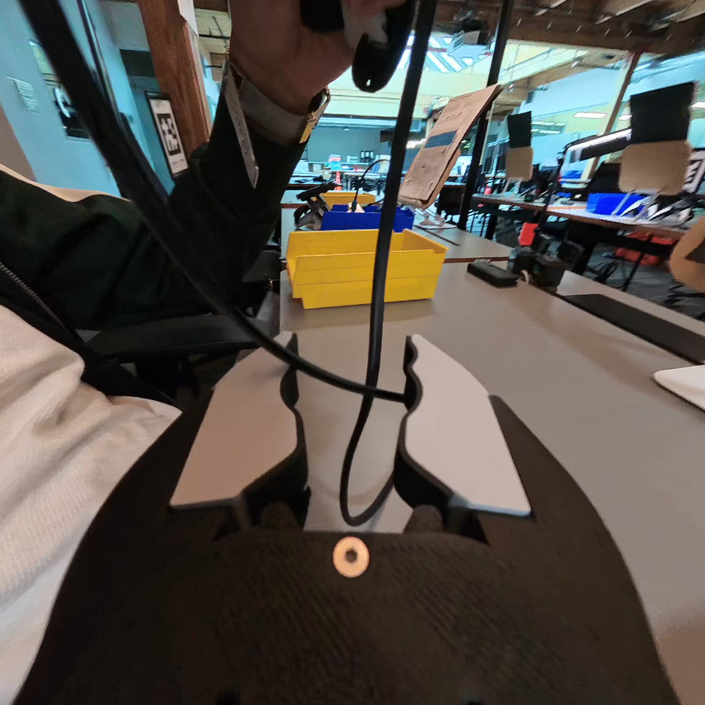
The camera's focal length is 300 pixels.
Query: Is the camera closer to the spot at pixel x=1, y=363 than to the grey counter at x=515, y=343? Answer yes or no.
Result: Yes.
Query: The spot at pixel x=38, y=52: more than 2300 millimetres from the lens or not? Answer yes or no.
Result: Yes.
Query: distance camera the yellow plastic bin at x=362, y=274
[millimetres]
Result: 535 millimetres.
